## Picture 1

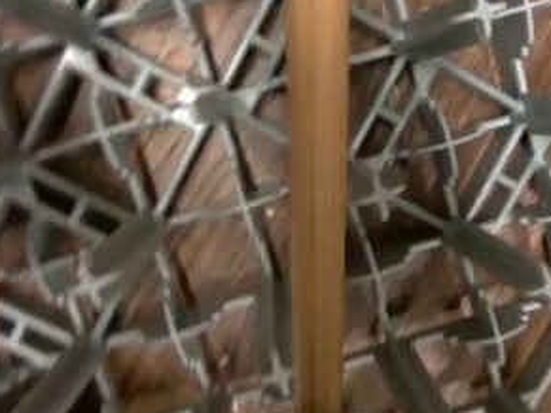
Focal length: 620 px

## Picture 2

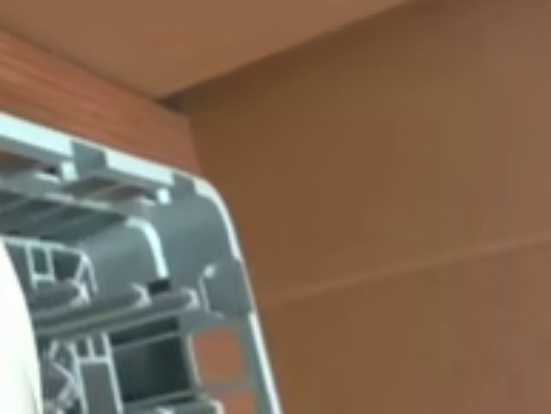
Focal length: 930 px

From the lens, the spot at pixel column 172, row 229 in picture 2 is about 50cm away.
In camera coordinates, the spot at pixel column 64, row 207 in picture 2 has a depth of 43cm.
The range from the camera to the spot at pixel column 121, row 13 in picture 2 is 55cm.
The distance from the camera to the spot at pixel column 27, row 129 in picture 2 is 34cm.
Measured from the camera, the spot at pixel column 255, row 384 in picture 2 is 49cm away.
